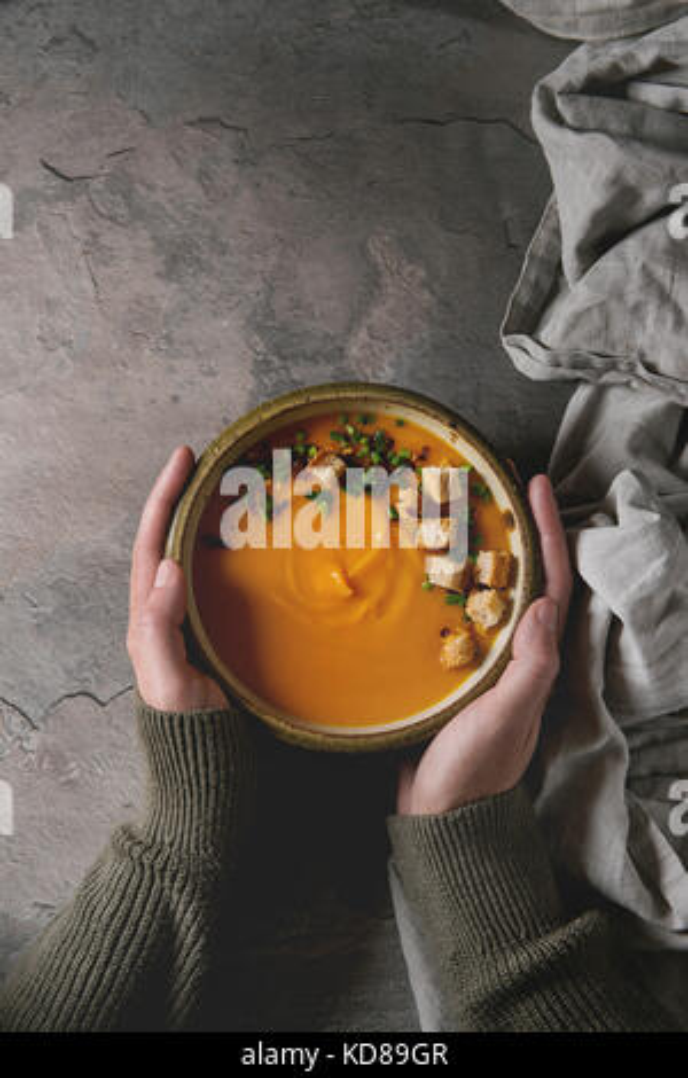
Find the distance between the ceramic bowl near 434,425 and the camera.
62.9 centimeters
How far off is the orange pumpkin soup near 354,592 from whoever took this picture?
61.9 centimeters
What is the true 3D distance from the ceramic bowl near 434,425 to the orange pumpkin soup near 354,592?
8.5 centimeters
